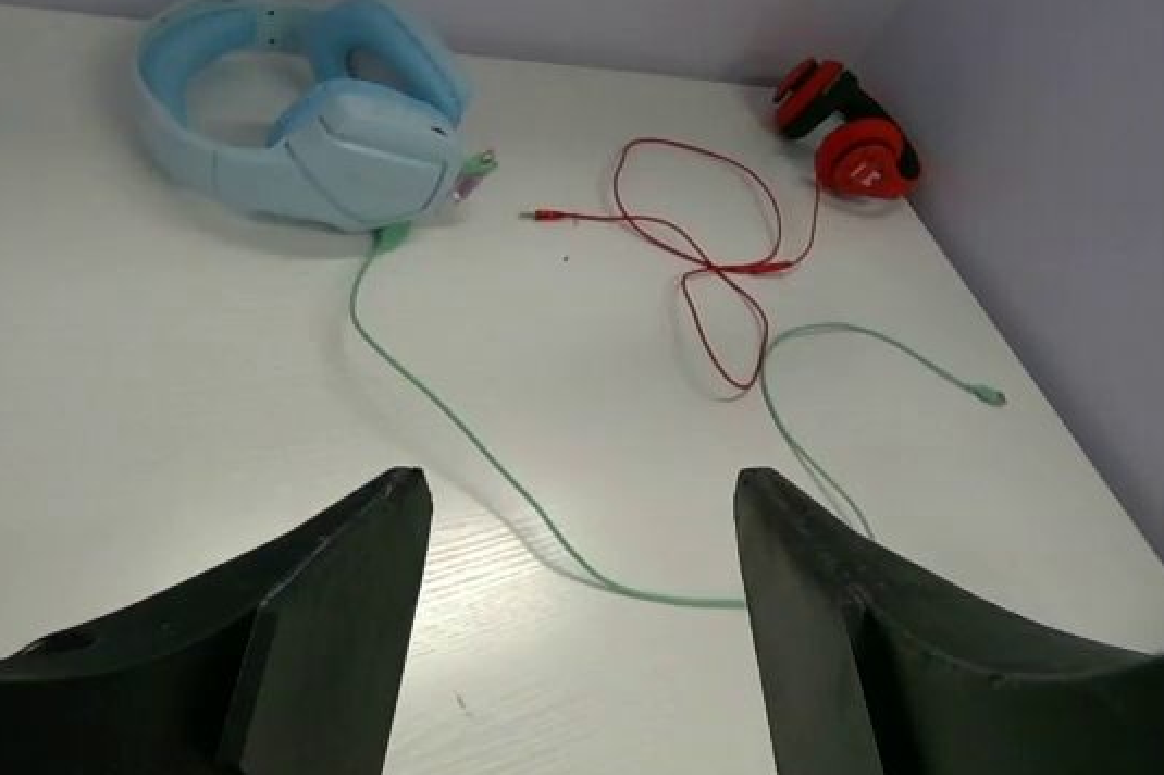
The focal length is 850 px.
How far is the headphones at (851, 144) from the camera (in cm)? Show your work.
Actual size ≈ 16.5 cm
Endpoints: (792, 70), (893, 197)
Size in pixels = sqrt((893 - 792)^2 + (197 - 70)^2) = 162 px
Distance = focal length * actual size / size in pixels = 850 * 16.5 / 162 = 86.6 cm
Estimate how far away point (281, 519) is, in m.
0.44
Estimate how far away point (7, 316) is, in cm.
43.0
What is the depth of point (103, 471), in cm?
41.0
